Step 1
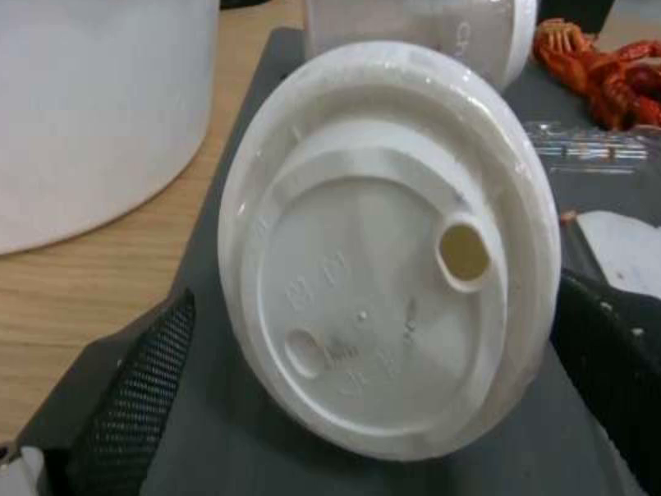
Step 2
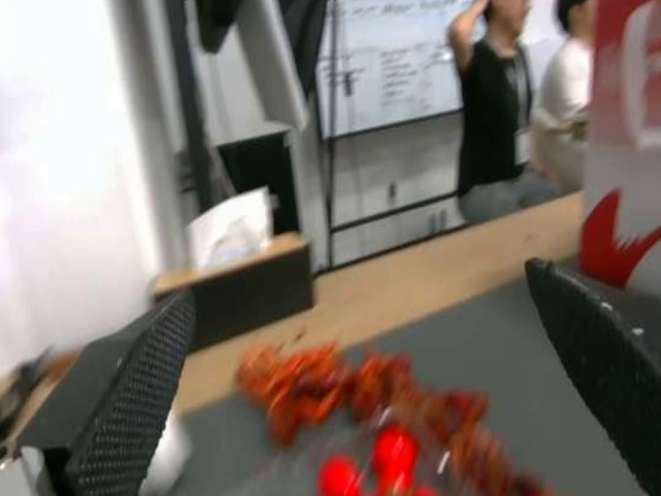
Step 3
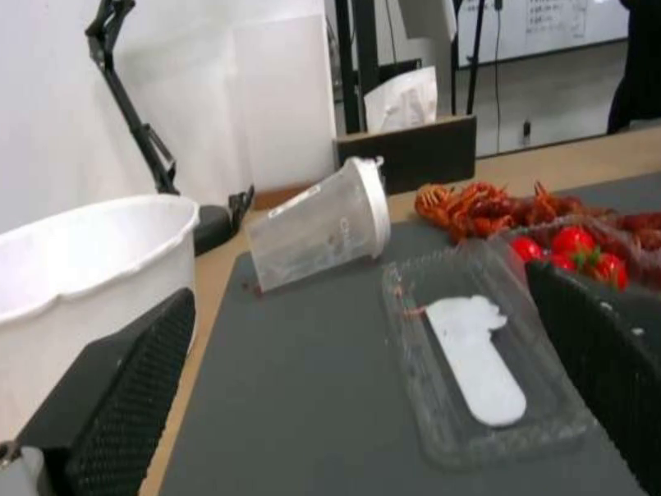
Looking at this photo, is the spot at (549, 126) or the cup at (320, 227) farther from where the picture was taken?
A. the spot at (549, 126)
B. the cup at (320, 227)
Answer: A
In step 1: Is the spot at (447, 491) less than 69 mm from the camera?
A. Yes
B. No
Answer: B
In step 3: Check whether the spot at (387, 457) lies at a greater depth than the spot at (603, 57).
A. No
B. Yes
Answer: A
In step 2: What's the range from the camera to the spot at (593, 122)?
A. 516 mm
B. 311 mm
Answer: A
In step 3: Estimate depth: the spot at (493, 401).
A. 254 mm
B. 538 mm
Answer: A
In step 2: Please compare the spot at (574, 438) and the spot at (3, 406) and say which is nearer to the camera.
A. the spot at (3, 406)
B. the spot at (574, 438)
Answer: B
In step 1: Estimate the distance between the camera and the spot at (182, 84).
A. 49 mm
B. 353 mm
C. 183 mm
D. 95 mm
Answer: C
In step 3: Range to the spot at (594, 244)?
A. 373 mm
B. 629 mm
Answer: A
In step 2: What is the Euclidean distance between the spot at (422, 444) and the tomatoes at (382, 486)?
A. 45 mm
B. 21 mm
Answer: A
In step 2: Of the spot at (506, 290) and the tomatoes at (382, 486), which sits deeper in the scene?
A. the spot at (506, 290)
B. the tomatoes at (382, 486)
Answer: A
